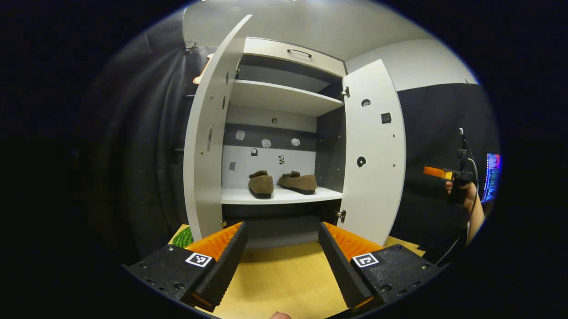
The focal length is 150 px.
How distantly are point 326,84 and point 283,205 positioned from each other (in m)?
0.730

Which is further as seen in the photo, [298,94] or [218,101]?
[298,94]

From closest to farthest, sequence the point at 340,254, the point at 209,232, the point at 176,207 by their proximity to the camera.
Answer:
the point at 340,254
the point at 209,232
the point at 176,207

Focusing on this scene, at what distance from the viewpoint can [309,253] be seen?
1.660 ft

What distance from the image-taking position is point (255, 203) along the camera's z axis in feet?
1.386

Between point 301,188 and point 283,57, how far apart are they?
0.597 m

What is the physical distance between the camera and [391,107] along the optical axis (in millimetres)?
320

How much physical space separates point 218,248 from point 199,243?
0.019 m

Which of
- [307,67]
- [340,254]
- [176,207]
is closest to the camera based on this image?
[340,254]

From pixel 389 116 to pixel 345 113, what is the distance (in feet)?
0.751

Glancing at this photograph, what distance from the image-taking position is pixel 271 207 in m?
0.679

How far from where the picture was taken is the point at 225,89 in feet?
0.948

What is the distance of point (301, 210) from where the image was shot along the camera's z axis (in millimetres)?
735

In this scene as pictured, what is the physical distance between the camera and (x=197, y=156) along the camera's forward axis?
16.5cm

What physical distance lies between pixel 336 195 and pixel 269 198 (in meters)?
0.254

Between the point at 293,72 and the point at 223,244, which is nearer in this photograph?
the point at 223,244

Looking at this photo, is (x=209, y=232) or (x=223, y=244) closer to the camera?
(x=223, y=244)

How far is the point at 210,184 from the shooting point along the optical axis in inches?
9.81

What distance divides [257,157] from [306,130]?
1.012 ft

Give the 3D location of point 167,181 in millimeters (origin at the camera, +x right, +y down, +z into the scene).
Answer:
(-627, 133, 587)

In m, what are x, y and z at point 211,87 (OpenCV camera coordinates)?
(-0.107, -0.122, 0.169)

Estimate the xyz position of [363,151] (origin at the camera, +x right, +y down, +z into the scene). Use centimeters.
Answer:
(27.3, -3.3, 44.5)

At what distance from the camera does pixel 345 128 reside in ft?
1.774
